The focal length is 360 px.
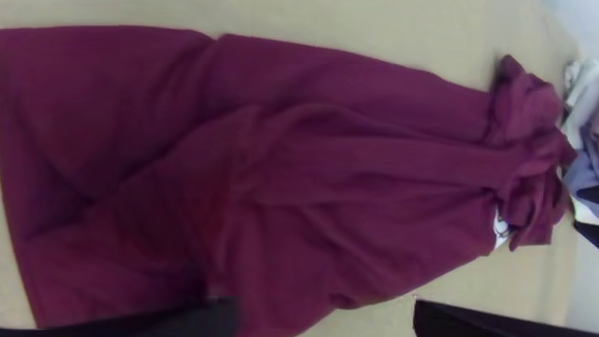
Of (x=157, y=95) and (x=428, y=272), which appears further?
(x=428, y=272)

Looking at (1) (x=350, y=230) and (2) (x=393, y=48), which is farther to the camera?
(2) (x=393, y=48)

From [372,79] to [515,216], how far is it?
0.830 feet

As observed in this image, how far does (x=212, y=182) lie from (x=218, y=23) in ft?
0.30

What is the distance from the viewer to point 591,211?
0.54 m

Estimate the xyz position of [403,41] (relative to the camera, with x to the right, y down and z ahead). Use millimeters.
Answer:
(83, -107, 274)

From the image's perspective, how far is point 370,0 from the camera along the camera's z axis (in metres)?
0.25

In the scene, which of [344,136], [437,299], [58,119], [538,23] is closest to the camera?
[58,119]

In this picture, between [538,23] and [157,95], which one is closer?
[157,95]

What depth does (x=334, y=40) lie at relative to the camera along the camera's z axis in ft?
0.77

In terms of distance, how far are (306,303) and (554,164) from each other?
1.338 feet

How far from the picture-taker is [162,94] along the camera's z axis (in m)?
0.17

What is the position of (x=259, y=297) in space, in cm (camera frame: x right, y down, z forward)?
(-2.4, 7.3, 19.5)

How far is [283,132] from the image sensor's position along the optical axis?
202 millimetres

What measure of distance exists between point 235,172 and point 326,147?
63 mm

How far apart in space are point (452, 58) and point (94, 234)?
32.8 centimetres

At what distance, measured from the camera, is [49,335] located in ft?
0.15

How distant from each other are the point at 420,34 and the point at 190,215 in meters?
0.24

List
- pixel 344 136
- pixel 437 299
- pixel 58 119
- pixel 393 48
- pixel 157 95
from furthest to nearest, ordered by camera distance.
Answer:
pixel 437 299 → pixel 393 48 → pixel 344 136 → pixel 157 95 → pixel 58 119

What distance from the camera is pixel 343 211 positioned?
0.760 feet

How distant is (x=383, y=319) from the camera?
27.8 cm

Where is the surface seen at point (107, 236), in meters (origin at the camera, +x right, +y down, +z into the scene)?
(-0.094, 0.030, 0.154)

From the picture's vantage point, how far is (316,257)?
0.725ft
